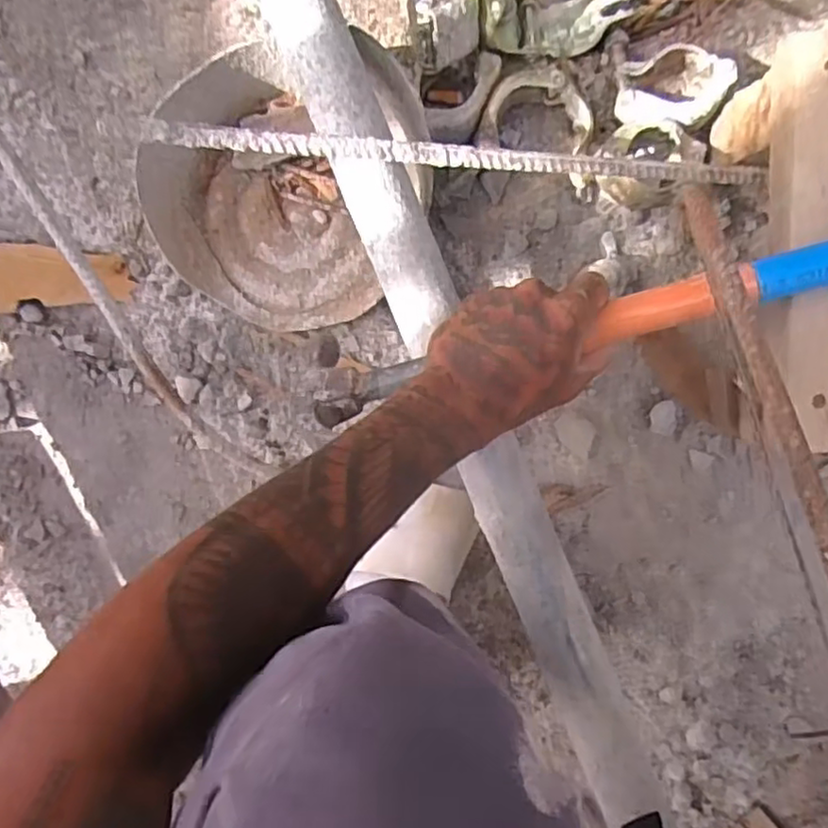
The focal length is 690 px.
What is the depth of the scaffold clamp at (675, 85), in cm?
53.4
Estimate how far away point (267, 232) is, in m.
0.50
